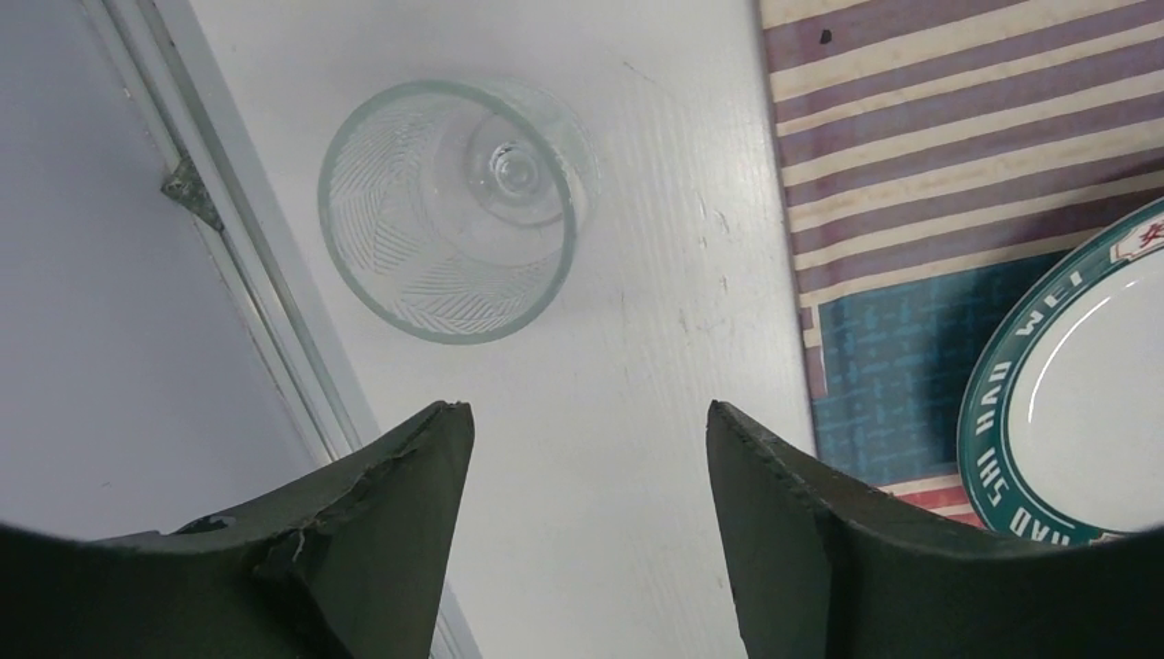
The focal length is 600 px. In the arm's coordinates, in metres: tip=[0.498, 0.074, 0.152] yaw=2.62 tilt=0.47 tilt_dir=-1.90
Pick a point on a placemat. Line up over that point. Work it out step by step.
Placemat: pixel (968, 110)
Going straight down, the gripper lands at: (615, 261)
Error right in the image ≈ 0.135 m
Error up in the image ≈ 0.065 m
Image right, in the arm's axes = (cos(yaw), sin(yaw)) = (cos(2.62), sin(2.62)) = (-0.867, 0.498)
Image up, in the arm's axes = (-sin(yaw), cos(yaw)) = (-0.498, -0.867)
Move = error right · image right + error up · image up = 0.135 · (-0.867, 0.498) + 0.065 · (-0.498, -0.867) = (-0.149, 0.011) m
Target = tip + move = (0.498, 0.074) + (-0.149, 0.011) = (0.349, 0.085) m
Distance to move = √((-0.149)² + 0.011²) = 0.149 m
Lined up before moving (within 0.02 m)? 0.149 ≥ 0.02, so no
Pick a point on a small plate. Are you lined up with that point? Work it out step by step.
Small plate: pixel (1060, 422)
Going straight down, the gripper lands at: (615, 261)
Error right in the image ≈ 0.203 m
Error up in the image ≈ -0.066 m
Image right, in the arm's axes = (cos(yaw), sin(yaw)) = (cos(2.62), sin(2.62)) = (-0.867, 0.498)
Image up, in the arm's axes = (-sin(yaw), cos(yaw)) = (-0.498, -0.867)
Move = error right · image right + error up · image up = 0.203 · (-0.867, 0.498) + (-0.066) · (-0.498, -0.867) = (-0.143, 0.158) m
Target = tip + move = (0.498, 0.074) + (-0.143, 0.158) = (0.355, 0.232) m
Distance to move = √((-0.143)² + 0.158²) = 0.213 m
Lined up (within 0.02 m)? 0.213 ≥ 0.02, so no
